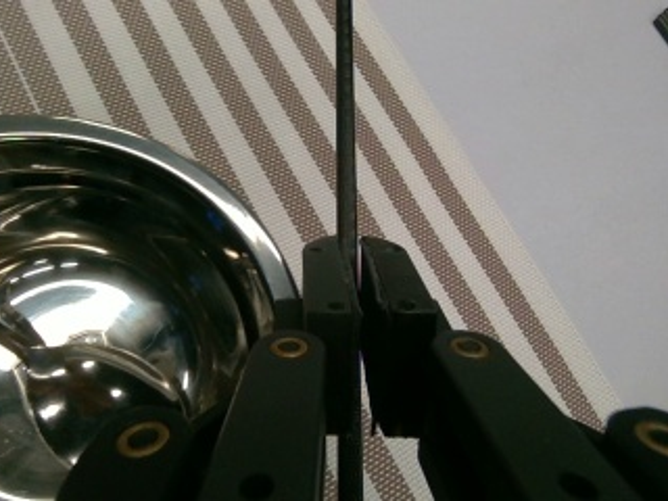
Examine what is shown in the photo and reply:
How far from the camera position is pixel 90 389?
0.413ft

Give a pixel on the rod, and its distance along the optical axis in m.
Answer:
(345, 126), 0.118 m

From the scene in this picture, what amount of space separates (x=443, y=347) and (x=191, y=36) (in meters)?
0.184

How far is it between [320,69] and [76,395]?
16.6 centimetres

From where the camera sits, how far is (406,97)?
0.721 feet

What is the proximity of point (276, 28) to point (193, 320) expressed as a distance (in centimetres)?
14.3

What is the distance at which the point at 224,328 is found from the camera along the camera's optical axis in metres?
0.138

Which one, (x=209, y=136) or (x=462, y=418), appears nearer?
(x=462, y=418)

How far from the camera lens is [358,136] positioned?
205 millimetres

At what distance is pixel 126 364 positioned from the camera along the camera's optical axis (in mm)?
127

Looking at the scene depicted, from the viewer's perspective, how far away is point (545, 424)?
0.186 ft

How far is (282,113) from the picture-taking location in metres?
0.198

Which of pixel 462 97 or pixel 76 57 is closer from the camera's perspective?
pixel 76 57

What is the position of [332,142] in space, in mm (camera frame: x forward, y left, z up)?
(201, 1, 48)

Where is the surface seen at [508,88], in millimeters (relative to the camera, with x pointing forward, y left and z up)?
(242, -91, 85)

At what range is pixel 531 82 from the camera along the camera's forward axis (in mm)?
248

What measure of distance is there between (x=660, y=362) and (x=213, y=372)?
0.679 ft
